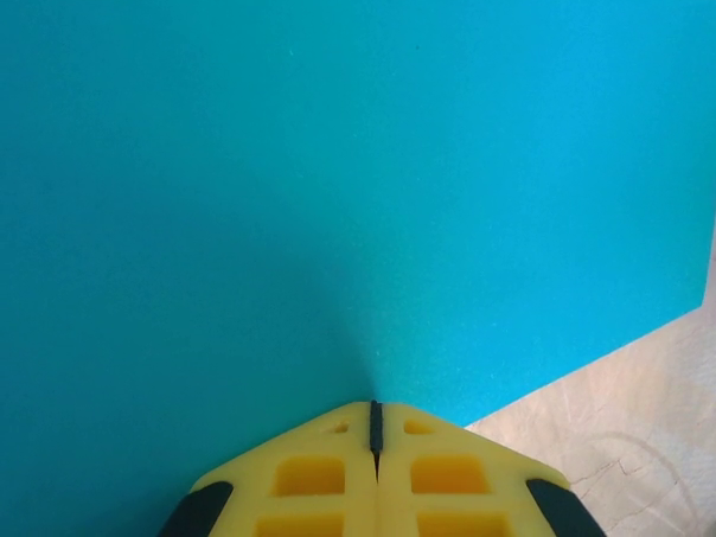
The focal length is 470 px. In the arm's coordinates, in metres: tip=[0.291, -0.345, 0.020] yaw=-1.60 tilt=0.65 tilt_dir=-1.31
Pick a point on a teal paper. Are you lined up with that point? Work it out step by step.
Teal paper: pixel (299, 193)
Where the gripper would land, going straight down: (371, 425)
Offset right in the image ≈ -0.013 m
Offset up in the image ≈ 0.049 m
Image right, in the arm's axes = (cos(yaw), sin(yaw)) = (cos(-1.60), sin(-1.60)) = (-0.029, -1.000)
Image up, in the arm's axes = (-sin(yaw), cos(yaw)) = (1.000, -0.029)
Move = offset right · image right + offset up · image up = -0.013 · (-0.029, -1.000) + 0.049 · (1.000, -0.029) = (0.049, 0.012) m
New position = tip + move = (0.291, -0.345) + (0.049, 0.012) = (0.340, -0.333) m
Length of the move = √(0.049² + 0.012²) = 0.050 m
Lined up (within 0.02 m)? 0.050 ≥ 0.02, so no
